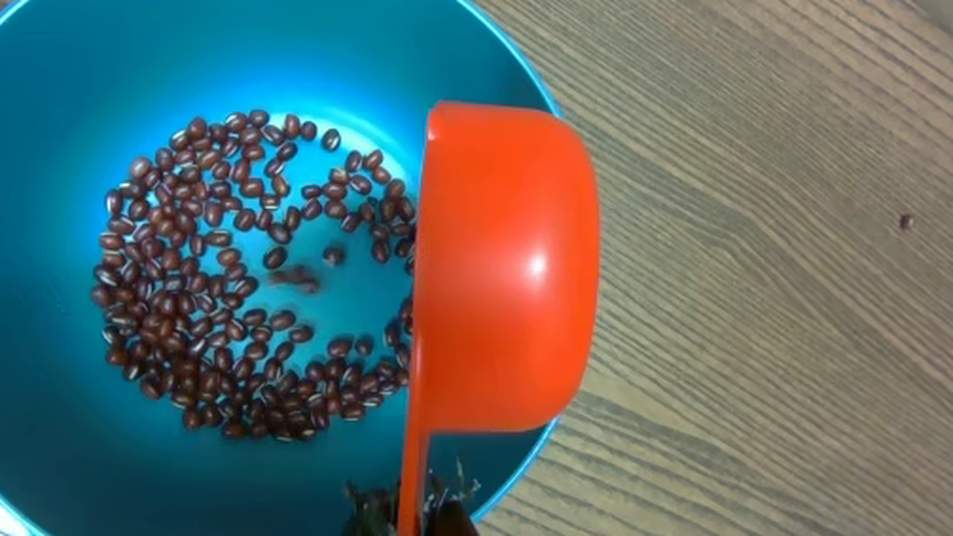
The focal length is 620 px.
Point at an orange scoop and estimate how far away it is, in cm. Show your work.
Position in the image: (508, 209)
Endpoints: (413, 341), (587, 354)
Size in the image = √((587 - 413)² + (354 - 341)²) = 174 px
Actual size ≈ 2.6 cm
Distance = focal length · actual size / size in the image = 620 · 2.6 / 174 = 9.3 cm
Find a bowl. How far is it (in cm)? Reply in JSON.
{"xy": [141, 44], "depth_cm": 17.0}
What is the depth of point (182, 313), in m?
0.20
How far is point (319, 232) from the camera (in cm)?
21.3
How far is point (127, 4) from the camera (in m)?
0.16
